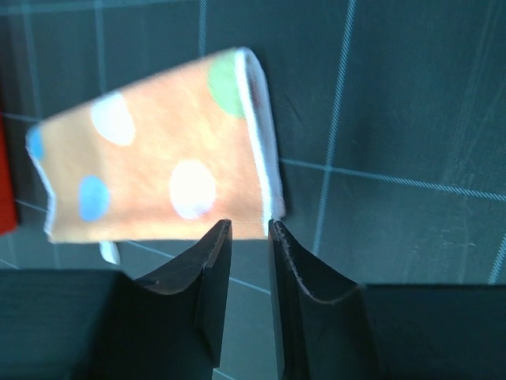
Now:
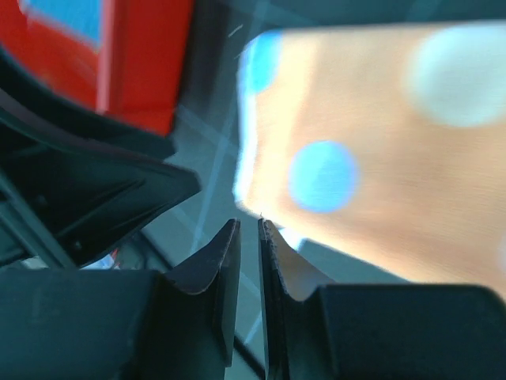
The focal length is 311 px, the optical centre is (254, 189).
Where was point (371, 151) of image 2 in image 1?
[106, 172]
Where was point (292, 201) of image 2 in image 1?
[83, 221]
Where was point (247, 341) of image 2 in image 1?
hidden
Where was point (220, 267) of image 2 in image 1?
on the gripper
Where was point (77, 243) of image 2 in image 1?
out of view
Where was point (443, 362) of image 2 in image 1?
on the gripper
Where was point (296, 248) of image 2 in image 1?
[116, 257]
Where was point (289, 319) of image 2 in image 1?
on the gripper
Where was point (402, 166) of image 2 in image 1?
[122, 174]
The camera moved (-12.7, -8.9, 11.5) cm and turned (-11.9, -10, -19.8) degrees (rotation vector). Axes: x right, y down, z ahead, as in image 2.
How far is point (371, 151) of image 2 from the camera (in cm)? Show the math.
Same point in image 1: (106, 172)
Lens distortion: small
With the camera's turn undone = (106, 172) rotated by (11.9, 10, 19.8) degrees = (187, 70)
Parallax in x = 187 - 371 = -184 px
Pixels from centre = 187 - 254 = -67 px
Depth = (focal length · move right - pixels from centre · move ahead) / parallax = (311 · (-12.7) - (-67) · 11.5) / (-184) = (-3949.7 - (-770.5)) / (-184) = -3179.2 / (-184) = 17.3 cm
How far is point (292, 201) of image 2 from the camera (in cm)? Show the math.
Same point in image 1: (83, 221)
Lens distortion: small
With the camera's turn undone = (83, 221) rotated by (11.9, 10, 19.8) degrees = (155, 110)
Parallax in x = 155 - 292 = -137 px
Pixels from centre = 155 - 254 = -99 px
Depth = (focal length · move right - pixels from centre · move ahead) / parallax = (311 · (-12.7) - (-99) · 11.5) / (-137) = (-3949.7 - (-1138.5)) / (-137) = -2811.2 / (-137) = 20.5 cm
